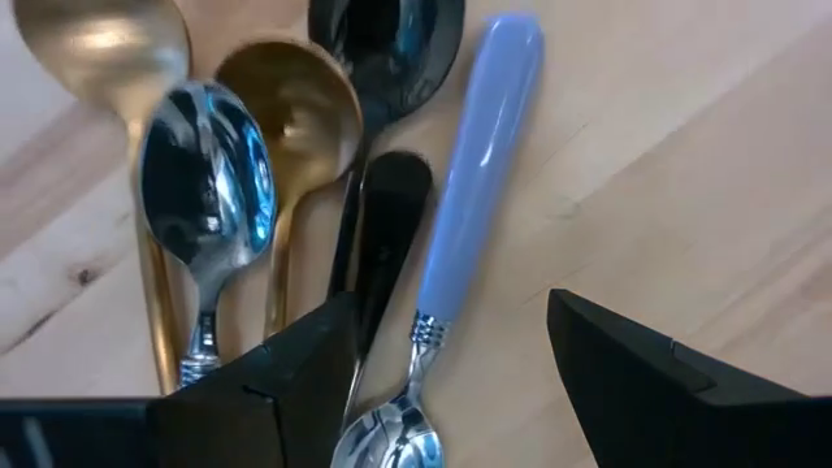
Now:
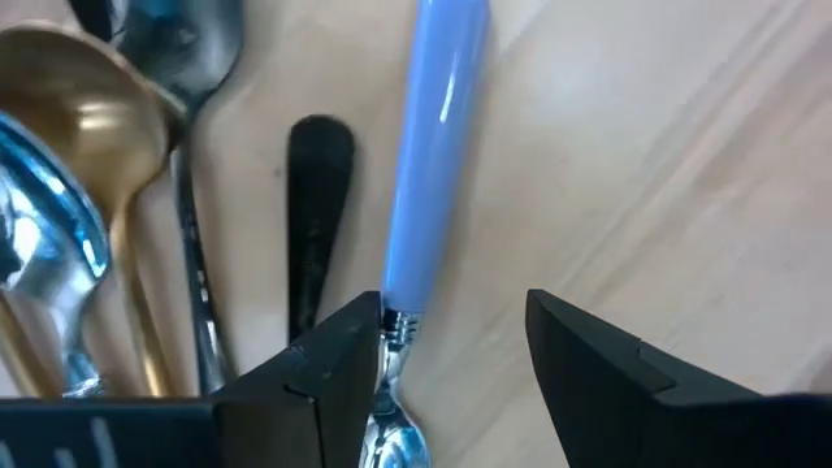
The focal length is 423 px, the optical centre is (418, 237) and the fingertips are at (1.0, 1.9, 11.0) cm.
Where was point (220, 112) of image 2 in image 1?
[401, 138]
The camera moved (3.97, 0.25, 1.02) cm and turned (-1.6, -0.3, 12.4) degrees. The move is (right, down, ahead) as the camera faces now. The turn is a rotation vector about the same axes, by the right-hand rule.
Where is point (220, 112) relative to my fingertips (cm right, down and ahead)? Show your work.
Same point in image 1: (401, 138)
Lens distortion: small
Corrected for the turn = (401, 138) rotated by (1.6, 0.3, -12.4) degrees = (381, 131)
Disparity in x = 381 - 220 = 161 px
Pixels from centre = 381 - 418 = -37 px
Depth = (focal length * move right - pixels from centre * move ahead) / disparity = (423 * 3.97 - (-37) * 1.02) / 161 = (1679.31 - (-37.74)) / 161 = 1717.05 / 161 = 10.7 cm
Right of the camera = (x - centre x) * depth / focal length = (220 - 418) * 10.7 / 423 = -5.0 cm
Down from the camera = (y - centre y) * depth / focal length = (112 - 237) * 10.7 / 423 = -3.2 cm
Offset = (right, down, depth) - fingertips = (-5.0, -3.2, 10.7) - (1.0, 1.9, 11.0) = (-6.0, -5.1, -0.3) cm
Would the fingertips close on that exact spot? no
